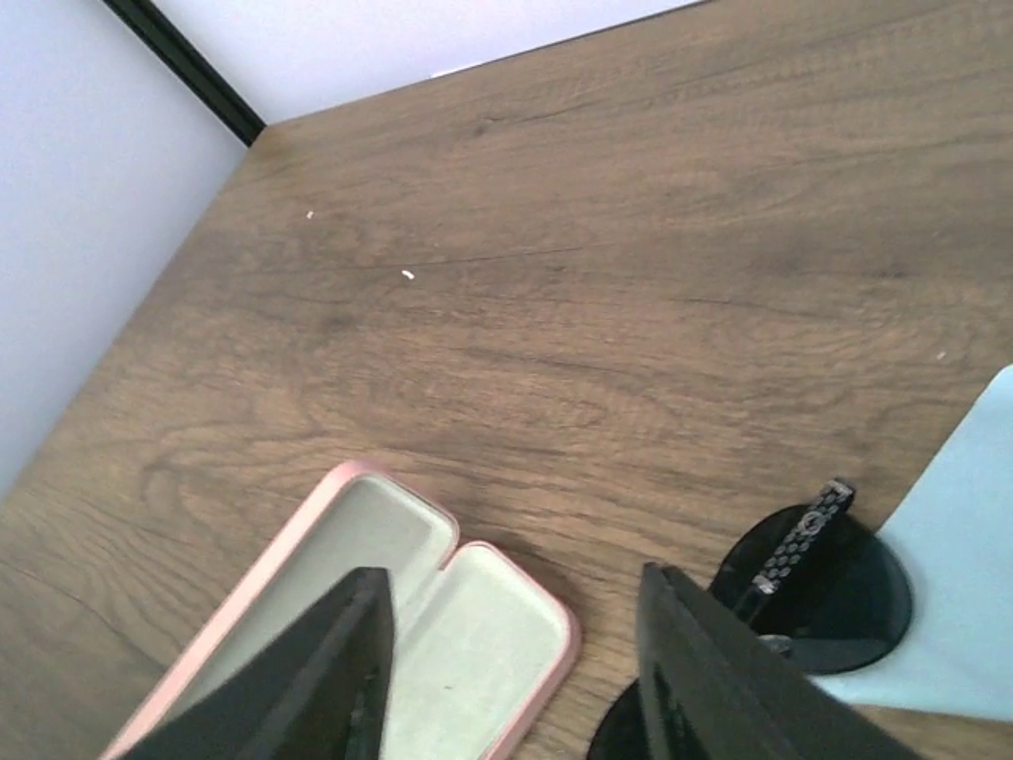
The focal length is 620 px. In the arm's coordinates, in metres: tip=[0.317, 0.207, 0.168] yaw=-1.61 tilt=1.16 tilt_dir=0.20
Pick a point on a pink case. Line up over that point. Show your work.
Pink case: at (486, 640)
Where the gripper would land: (730, 737)
Error right in the image ≈ -0.091 m
Error up in the image ≈ 0.040 m
Image right, in the arm's axes = (cos(yaw), sin(yaw)) = (cos(-1.61), sin(-1.61)) = (-0.039, -0.999)
Image up, in the arm's axes = (-sin(yaw), cos(yaw)) = (0.999, -0.039)
Move = error right × image right + error up × image up = -0.091 × (-0.039, -0.999) + 0.040 × (0.999, -0.039) = (0.044, 0.089) m
Target = tip + move = (0.317, 0.207) + (0.044, 0.089) = (0.361, 0.296) m
Length of the move = √(0.044² + 0.089²) = 0.099 m
Already lined up (within 0.02 m)? 0.099 ≥ 0.02, so no
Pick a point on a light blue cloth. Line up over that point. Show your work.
Light blue cloth: at (947, 531)
Where the gripper would land: (730, 737)
Error right in the image ≈ 0.083 m
Error up in the image ≈ 0.054 m
Image right, in the arm's axes = (cos(yaw), sin(yaw)) = (cos(-1.61), sin(-1.61)) = (-0.039, -0.999)
Image up, in the arm's axes = (-sin(yaw), cos(yaw)) = (0.999, -0.039)
Move = error right × image right + error up × image up = 0.083 × (-0.039, -0.999) + 0.054 × (0.999, -0.039) = (0.051, -0.085) m
Target = tip + move = (0.317, 0.207) + (0.051, -0.085) = (0.368, 0.122) m
Length of the move = √(0.051² + (-0.085)²) = 0.099 m
Already lined up (within 0.02 m)? 0.099 ≥ 0.02, so no
